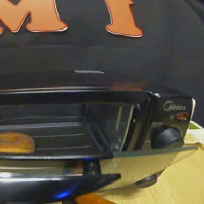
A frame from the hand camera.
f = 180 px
Q1. How far would I have to move to get from the spot at pixel (123, 99) to the spot at pixel (14, 100) in a straight line (cm)?
A1. approximately 10.6 centimeters

Q2. Give me the range from the camera to the spot at pixel (123, 125). Report lengths in cm.
A2. approximately 20.5 centimeters

Q3. Looking at this photo, is the spot at pixel (123, 100) farther from the camera than the spot at pixel (14, 100)?
A3. yes

Q4. Determine whether the spot at pixel (123, 99) or the spot at pixel (28, 97) is closer to the camera.
A4. the spot at pixel (28, 97)

